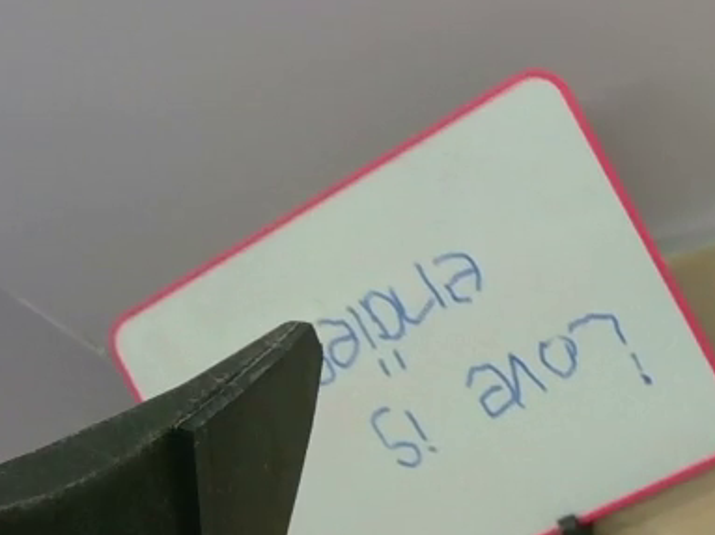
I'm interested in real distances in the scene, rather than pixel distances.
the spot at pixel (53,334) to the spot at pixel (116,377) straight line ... 0.096 m
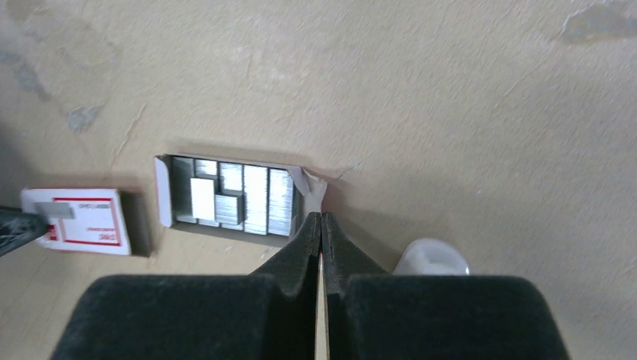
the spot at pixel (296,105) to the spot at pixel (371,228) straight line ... 0.068 m
